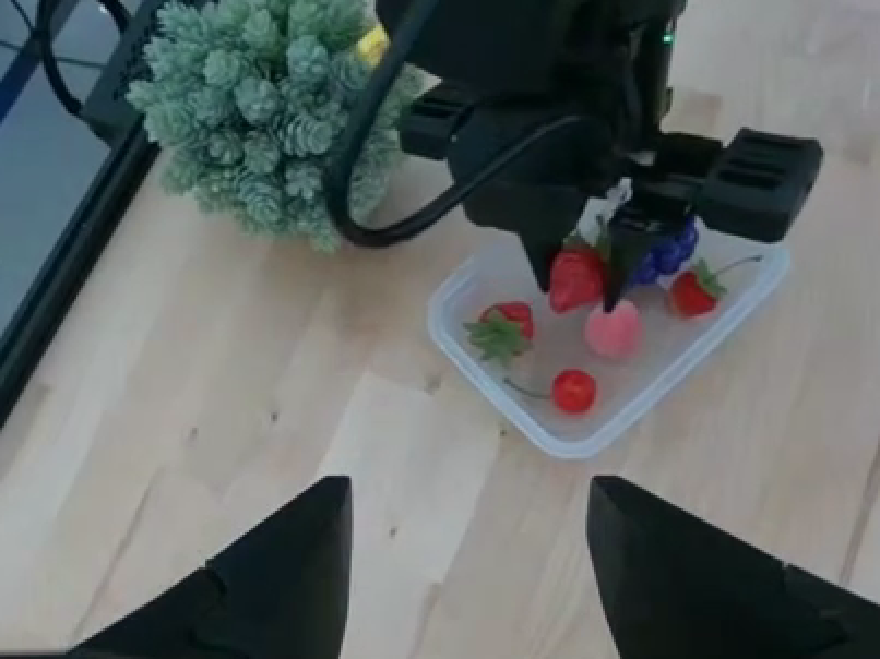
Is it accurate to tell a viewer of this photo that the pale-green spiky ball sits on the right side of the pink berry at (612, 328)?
No
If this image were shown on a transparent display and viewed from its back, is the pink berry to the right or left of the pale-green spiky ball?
Left
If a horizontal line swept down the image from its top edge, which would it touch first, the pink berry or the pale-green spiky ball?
The pale-green spiky ball
